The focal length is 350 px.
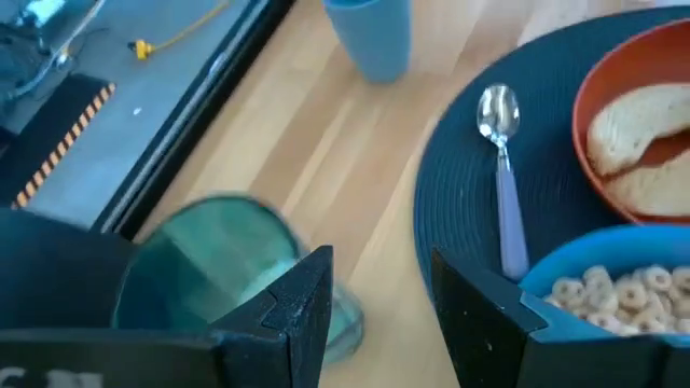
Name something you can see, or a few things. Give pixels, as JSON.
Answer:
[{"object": "tumbler", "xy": [220, 268]}]

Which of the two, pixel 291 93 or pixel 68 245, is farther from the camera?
pixel 291 93

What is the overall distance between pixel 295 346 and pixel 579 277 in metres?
0.23

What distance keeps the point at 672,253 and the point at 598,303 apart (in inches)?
1.97

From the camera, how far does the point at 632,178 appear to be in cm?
23.8

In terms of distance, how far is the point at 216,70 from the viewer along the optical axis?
16.31 inches

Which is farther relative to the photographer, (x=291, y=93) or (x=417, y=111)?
(x=291, y=93)

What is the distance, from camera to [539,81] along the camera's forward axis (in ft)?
1.02

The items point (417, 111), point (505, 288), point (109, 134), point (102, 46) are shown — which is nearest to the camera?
point (505, 288)

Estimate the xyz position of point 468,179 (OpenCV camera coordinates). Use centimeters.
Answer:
(10.1, -1.5, 29.2)

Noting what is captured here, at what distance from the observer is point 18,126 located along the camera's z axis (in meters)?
2.08

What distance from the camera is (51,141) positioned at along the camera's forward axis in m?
1.93

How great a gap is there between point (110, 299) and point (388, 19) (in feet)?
0.96

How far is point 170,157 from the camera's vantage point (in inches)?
15.09

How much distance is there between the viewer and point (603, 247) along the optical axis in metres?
0.20

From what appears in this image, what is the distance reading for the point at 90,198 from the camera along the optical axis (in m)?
1.65

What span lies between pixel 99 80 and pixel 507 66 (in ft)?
7.96

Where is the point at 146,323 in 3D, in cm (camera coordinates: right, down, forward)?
(-9.1, 5.7, 15.6)
